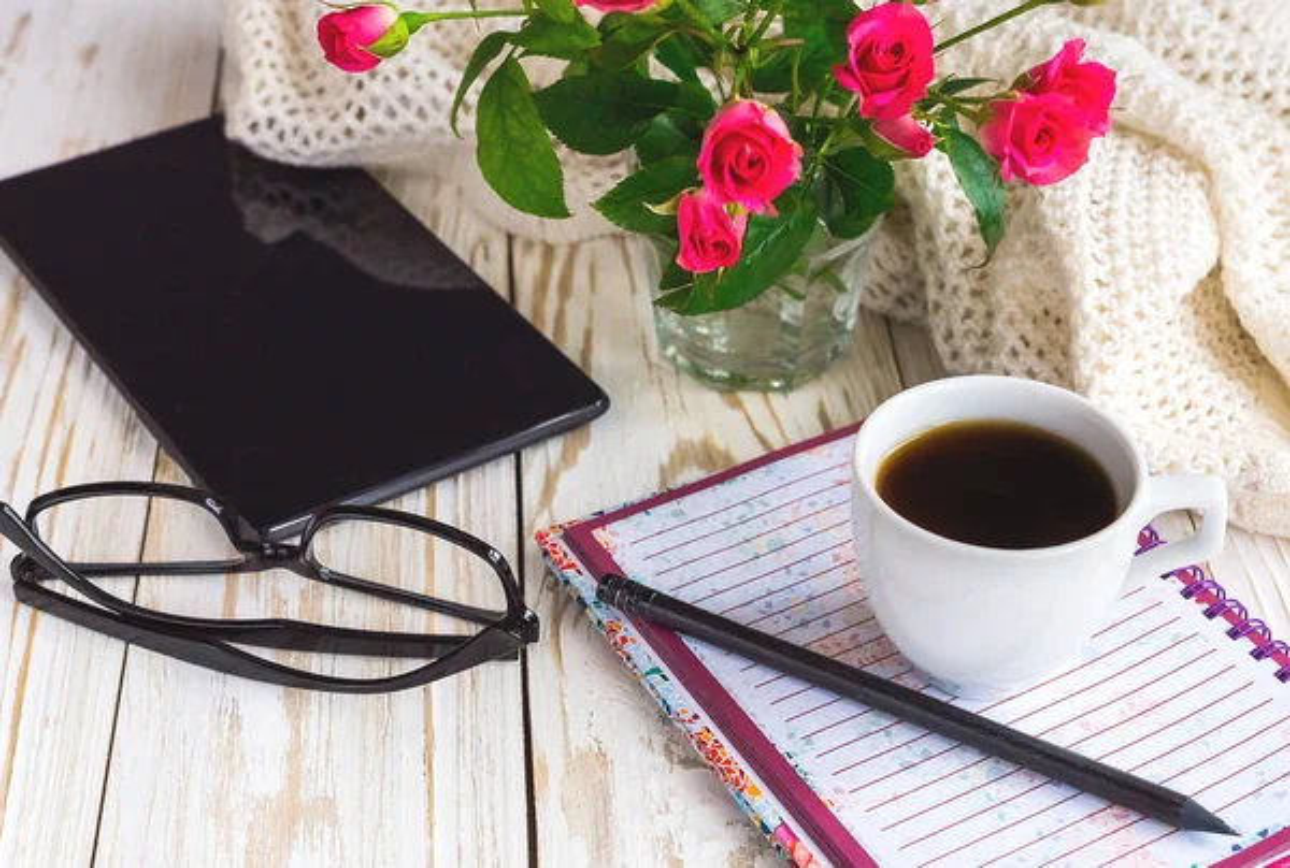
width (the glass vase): 0.060 m
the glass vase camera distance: 0.703 m
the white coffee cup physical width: 0.070 m
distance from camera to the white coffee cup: 0.561 m
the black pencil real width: 0.007 m
